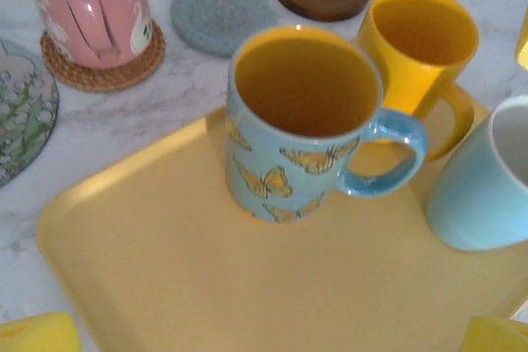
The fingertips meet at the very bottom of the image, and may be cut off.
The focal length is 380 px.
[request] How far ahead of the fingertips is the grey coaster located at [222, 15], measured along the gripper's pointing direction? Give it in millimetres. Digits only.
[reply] 358
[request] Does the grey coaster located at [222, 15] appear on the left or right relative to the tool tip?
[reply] left
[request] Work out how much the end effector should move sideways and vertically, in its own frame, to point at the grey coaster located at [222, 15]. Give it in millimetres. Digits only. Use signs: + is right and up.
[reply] (-51, 60)
